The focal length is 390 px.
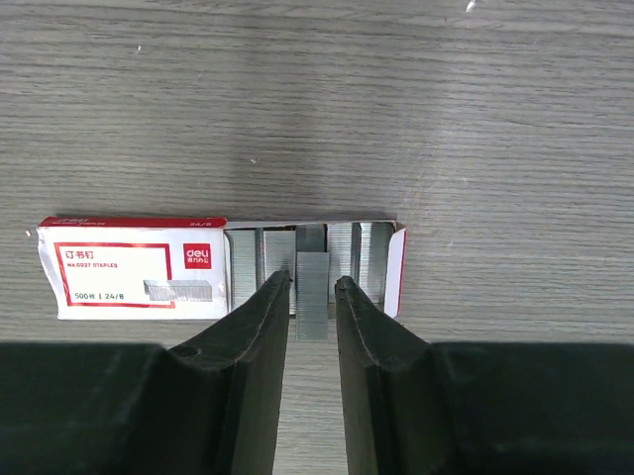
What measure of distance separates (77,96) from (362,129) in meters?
0.102

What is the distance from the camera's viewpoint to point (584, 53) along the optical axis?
13.5cm

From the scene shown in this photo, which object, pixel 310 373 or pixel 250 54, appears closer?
pixel 250 54

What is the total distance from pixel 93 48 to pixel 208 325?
0.368 ft

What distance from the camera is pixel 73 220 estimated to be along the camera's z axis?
5.77 inches

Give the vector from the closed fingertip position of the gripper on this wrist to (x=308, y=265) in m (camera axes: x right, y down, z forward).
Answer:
(-0.001, -0.007, 0.003)

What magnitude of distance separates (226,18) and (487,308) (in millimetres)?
153

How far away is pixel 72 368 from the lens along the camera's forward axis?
3.3 cm

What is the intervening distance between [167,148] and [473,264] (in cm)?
12.9

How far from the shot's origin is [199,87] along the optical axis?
0.136 meters

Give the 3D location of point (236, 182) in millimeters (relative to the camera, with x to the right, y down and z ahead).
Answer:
(-31, -21, 147)

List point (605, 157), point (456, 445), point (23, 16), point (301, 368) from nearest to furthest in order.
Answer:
point (456, 445), point (23, 16), point (605, 157), point (301, 368)

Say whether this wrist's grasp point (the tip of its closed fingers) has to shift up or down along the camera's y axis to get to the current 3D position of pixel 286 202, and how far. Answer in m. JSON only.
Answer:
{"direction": "up", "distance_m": 0.031}

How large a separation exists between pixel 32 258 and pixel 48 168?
39mm

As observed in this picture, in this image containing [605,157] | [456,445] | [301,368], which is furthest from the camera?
[301,368]

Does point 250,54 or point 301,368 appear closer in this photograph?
point 250,54

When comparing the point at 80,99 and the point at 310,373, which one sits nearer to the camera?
the point at 80,99

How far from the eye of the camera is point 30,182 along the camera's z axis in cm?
14.5

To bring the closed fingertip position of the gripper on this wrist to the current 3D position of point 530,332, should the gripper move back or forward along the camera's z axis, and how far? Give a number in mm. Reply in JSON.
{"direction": "forward", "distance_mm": 23}

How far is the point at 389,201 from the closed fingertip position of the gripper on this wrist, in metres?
0.044

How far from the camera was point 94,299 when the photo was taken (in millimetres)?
149

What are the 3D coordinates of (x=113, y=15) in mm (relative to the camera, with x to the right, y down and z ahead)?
(-68, -74, 128)

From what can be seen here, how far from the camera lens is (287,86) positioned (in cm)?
13.6

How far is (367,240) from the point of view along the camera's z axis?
15.3cm

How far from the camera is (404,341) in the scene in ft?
0.273

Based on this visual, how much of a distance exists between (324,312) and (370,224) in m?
0.042

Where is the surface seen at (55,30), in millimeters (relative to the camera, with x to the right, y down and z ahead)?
(-88, -69, 128)
